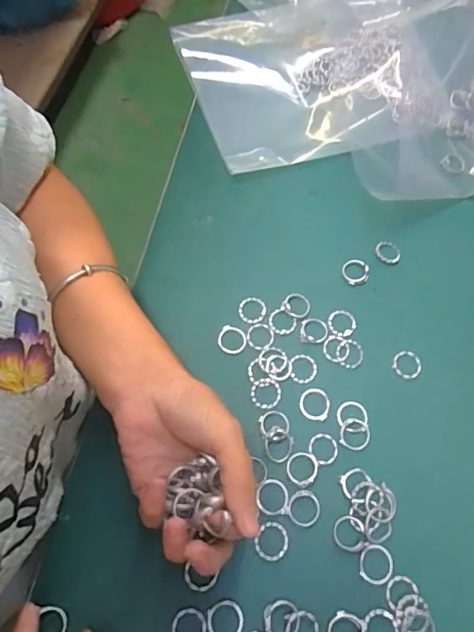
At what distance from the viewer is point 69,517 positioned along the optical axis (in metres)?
0.353

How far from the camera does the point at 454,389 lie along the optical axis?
0.375 meters

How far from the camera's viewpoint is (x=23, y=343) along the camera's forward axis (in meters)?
0.230

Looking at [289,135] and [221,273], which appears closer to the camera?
[221,273]

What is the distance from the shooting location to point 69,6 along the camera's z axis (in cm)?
126.0

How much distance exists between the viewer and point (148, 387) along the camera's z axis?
0.308 m

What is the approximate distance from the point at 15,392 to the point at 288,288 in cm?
23.5

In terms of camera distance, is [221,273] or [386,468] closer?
[386,468]

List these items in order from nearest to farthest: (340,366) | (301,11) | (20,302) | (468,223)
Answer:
(20,302)
(340,366)
(468,223)
(301,11)

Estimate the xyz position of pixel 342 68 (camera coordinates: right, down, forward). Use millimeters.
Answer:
(113, -265, 494)

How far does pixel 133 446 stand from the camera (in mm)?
307

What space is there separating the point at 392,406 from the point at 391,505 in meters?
0.068

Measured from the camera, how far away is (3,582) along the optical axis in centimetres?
27.7

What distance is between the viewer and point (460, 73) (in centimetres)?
47.7

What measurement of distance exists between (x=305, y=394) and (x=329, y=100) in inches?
12.16

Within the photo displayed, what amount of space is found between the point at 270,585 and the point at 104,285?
0.222 m

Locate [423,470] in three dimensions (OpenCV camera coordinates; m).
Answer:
(0.134, 0.109, 0.356)

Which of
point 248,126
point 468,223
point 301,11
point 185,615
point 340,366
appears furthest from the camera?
point 301,11

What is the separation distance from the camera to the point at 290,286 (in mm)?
408

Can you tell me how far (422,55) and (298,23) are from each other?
5.57 inches

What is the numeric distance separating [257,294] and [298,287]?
0.117 feet

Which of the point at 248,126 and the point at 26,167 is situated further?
the point at 248,126

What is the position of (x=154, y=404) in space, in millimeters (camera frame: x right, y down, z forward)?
(-49, 52, 305)
